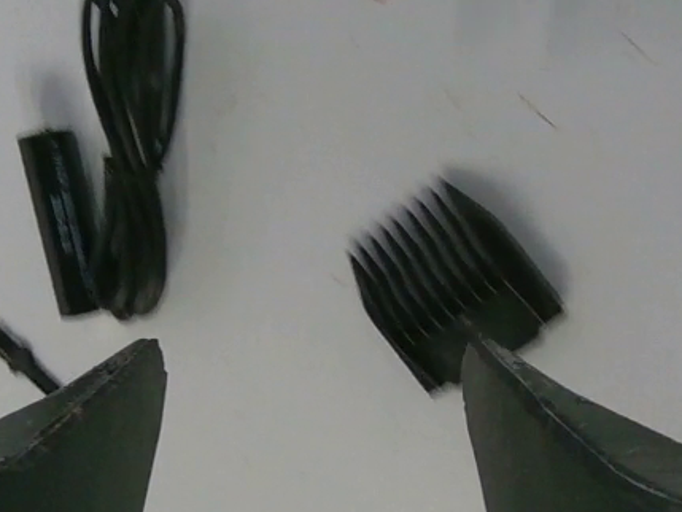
Sweeping your eyes across this photo in one direction, from which side, left or right, should you start so that the squarish comb attachment is seen before the short black cylinder @ <58, 218>?
right
For a person facing the camera, which one is on their left, the squarish comb attachment or the short black cylinder @ <58, 218>?
the squarish comb attachment
